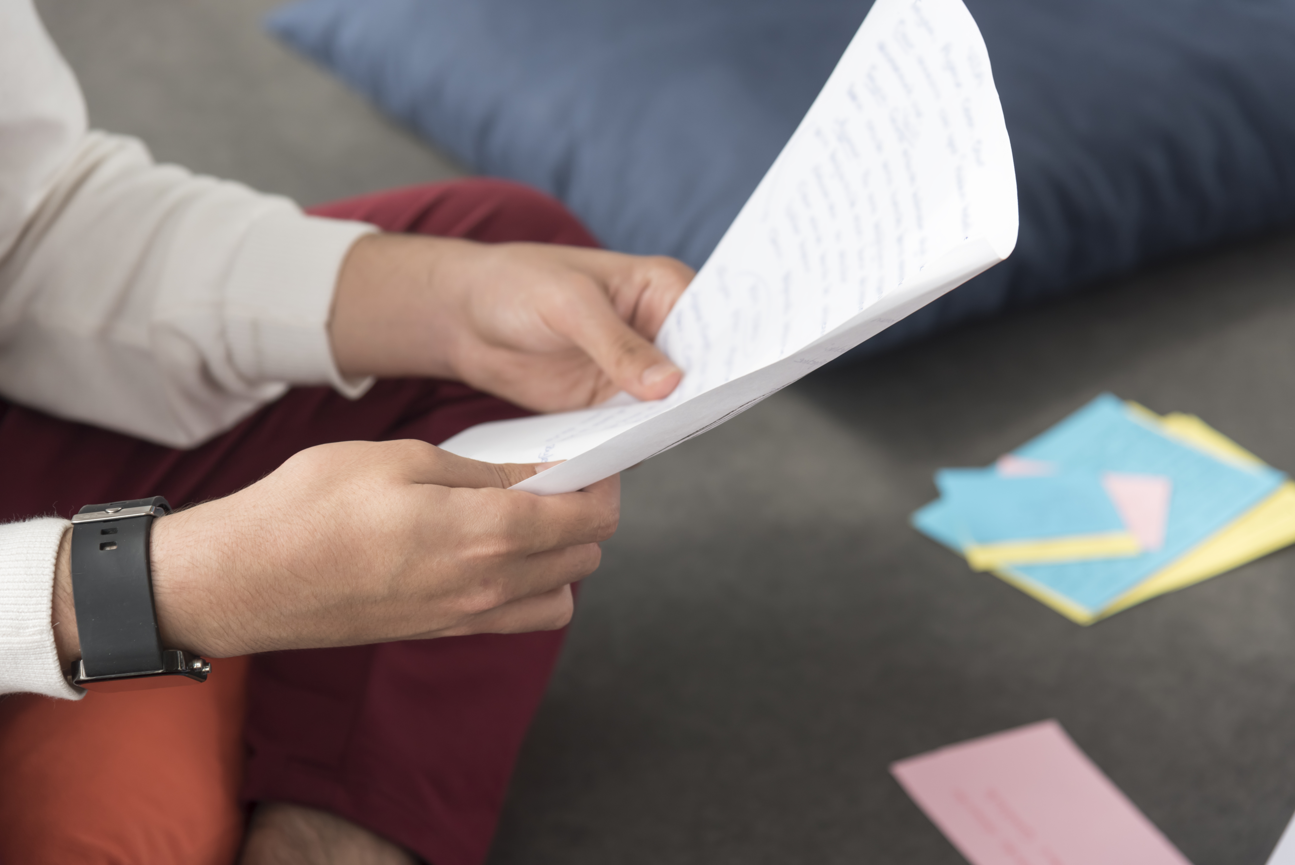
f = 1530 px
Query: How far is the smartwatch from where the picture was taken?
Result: It's 49 cm away.
